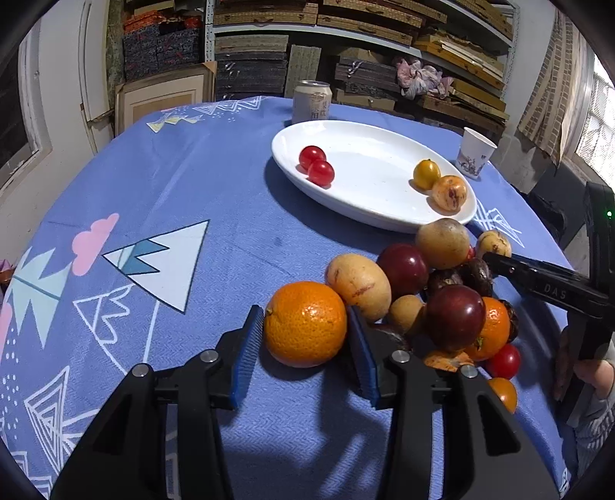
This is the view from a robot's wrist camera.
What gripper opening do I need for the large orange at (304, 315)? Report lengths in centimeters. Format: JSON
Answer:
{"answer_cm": 4.0}
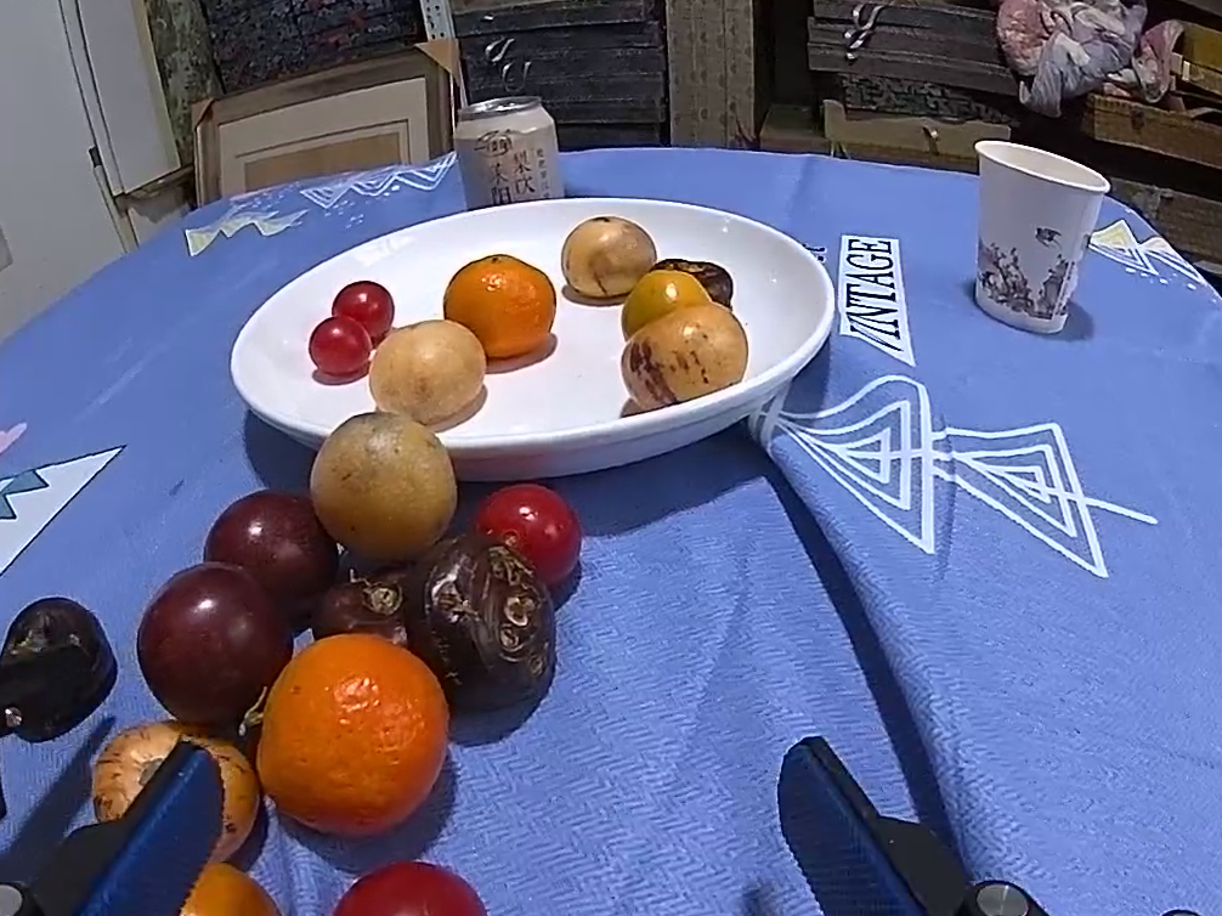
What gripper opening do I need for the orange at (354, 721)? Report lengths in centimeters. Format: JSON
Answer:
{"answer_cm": 3.9}
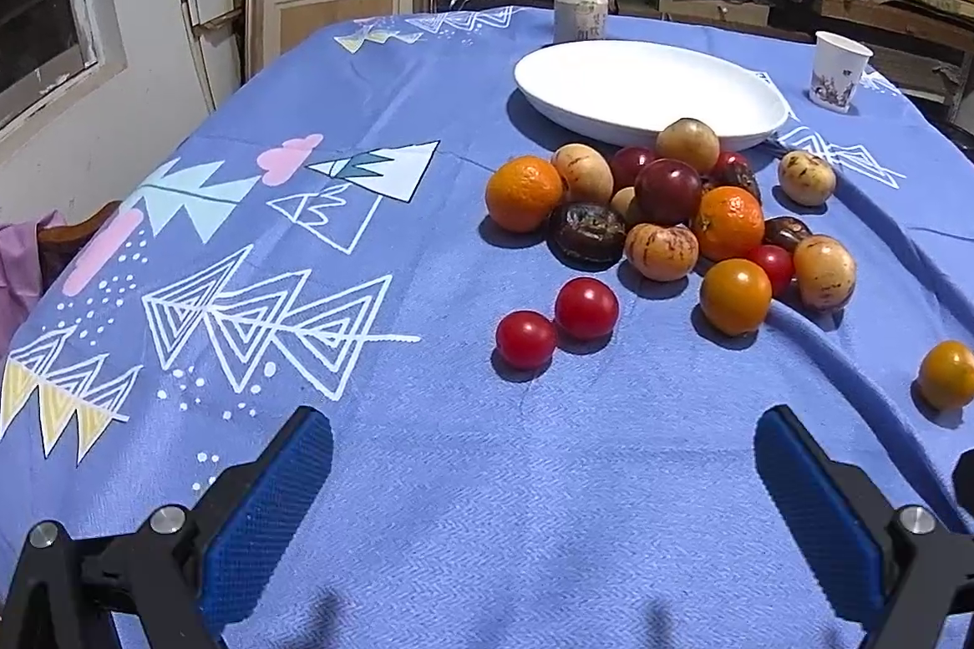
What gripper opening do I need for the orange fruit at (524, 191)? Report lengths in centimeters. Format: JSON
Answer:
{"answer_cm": 4.8}
